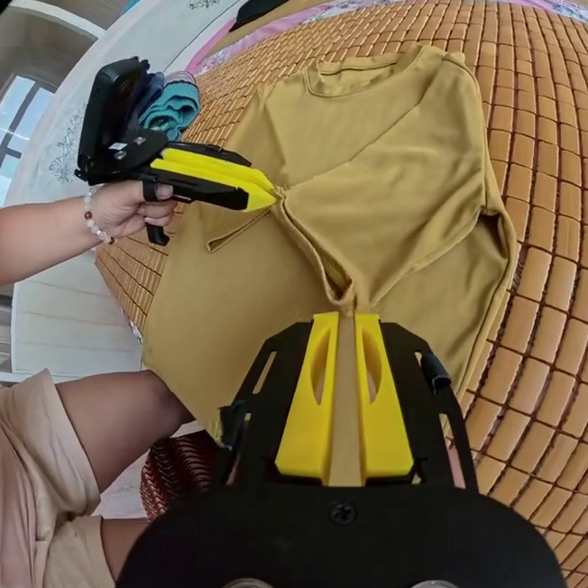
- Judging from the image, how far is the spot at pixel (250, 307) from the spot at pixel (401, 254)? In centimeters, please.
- about 19.5 cm
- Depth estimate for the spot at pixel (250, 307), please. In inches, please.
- about 12.7 in
